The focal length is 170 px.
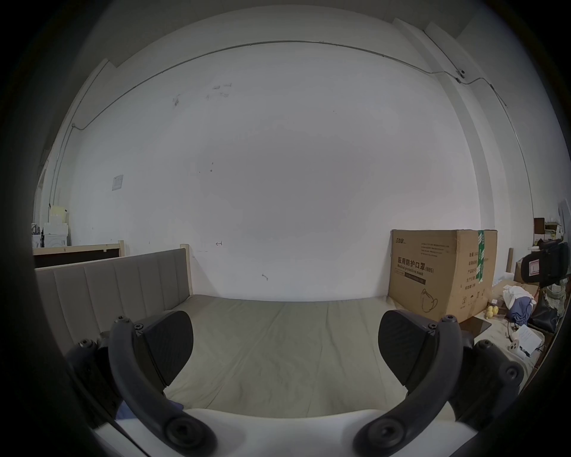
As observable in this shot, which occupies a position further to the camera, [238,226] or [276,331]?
[238,226]

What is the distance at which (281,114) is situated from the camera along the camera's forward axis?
3.728ft

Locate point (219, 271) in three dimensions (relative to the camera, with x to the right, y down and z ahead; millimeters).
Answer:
(-484, 310, 1138)

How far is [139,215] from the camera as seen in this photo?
116.6 centimetres

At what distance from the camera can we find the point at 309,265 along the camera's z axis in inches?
43.96

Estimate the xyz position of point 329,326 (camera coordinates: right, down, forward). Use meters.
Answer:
(0.222, 0.491, 0.743)

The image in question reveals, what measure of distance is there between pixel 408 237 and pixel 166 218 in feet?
5.844

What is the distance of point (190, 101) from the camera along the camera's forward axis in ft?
3.836

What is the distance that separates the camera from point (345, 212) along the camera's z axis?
111.3 cm

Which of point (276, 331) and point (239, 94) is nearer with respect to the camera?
point (276, 331)

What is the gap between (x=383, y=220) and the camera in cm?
110.3

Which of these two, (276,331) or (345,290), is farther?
(345,290)

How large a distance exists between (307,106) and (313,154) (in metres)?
0.466

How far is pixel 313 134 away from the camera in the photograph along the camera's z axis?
1.126m

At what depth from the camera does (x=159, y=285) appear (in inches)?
30.07

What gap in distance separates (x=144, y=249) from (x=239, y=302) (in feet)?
3.341

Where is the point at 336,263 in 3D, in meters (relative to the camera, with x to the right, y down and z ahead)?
(0.351, 0.234, 1.111)

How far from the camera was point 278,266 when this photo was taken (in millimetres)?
1124

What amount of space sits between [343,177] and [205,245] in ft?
3.638

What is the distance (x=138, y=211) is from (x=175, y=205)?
48.8 centimetres

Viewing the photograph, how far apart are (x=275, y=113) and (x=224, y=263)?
47.84 inches
